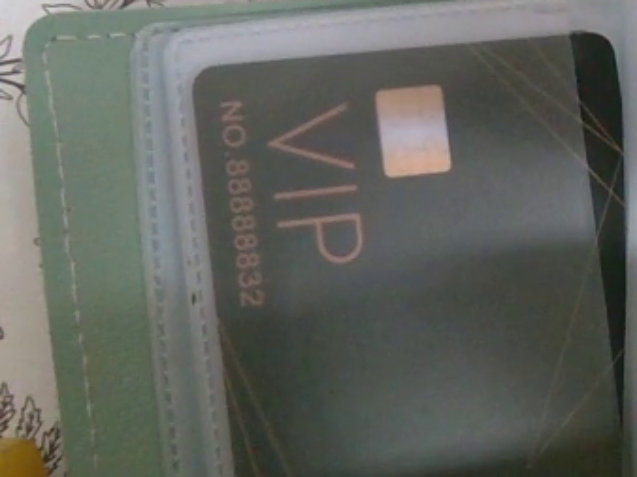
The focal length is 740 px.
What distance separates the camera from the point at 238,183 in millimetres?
91

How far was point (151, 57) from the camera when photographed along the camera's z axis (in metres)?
0.094

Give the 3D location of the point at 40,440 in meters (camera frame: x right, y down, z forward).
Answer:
(-0.036, 0.027, 0.102)

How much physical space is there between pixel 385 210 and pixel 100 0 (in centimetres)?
5.1

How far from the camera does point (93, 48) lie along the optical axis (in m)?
0.096

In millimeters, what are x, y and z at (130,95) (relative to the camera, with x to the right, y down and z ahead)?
(-23, -18, 93)

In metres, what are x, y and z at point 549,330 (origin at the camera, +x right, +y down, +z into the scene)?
(0.029, 0.012, 0.091)

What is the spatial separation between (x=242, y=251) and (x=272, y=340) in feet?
0.037

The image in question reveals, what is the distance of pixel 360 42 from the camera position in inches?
3.62

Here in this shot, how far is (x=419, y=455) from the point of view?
90 millimetres

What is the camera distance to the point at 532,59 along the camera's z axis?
9.0cm

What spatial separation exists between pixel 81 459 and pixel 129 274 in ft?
0.075

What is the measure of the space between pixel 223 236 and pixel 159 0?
0.037 metres

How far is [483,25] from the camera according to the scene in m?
0.091

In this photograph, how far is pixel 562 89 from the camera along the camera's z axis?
90 millimetres

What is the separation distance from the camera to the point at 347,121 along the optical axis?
0.298 ft

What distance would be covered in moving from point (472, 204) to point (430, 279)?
0.035 ft
